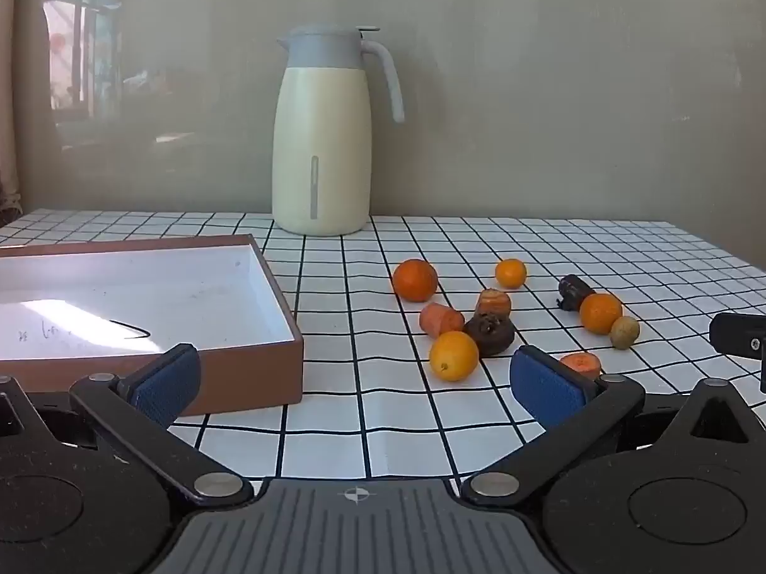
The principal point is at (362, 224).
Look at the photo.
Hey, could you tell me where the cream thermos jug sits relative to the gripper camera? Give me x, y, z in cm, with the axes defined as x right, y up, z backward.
(-4.0, 15.4, -55.6)
